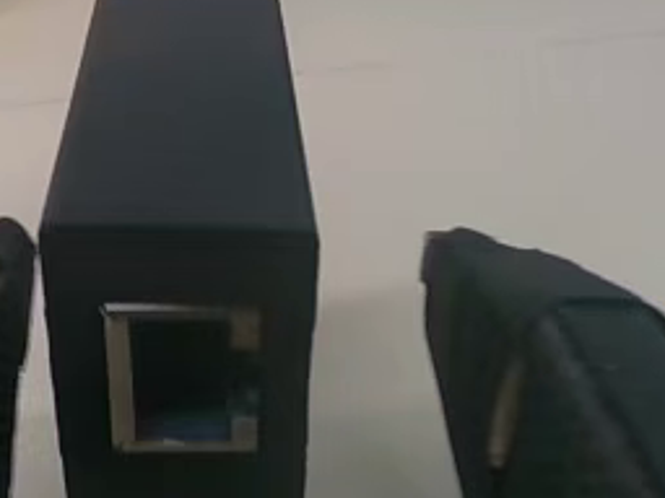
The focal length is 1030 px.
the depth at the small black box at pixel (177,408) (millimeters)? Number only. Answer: 87
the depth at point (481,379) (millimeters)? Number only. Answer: 92
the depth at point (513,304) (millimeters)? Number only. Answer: 86
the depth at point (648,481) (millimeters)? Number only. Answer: 67
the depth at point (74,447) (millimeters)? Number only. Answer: 88
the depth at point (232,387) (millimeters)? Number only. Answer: 87
